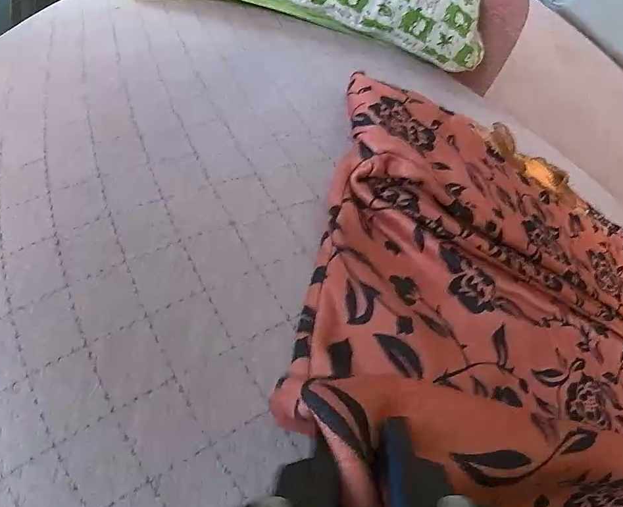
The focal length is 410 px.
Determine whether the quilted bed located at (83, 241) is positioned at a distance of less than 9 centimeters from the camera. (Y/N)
N.
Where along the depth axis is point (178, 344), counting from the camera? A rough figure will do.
About 19 centimeters.
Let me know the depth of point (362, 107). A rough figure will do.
It's about 33 centimeters away.
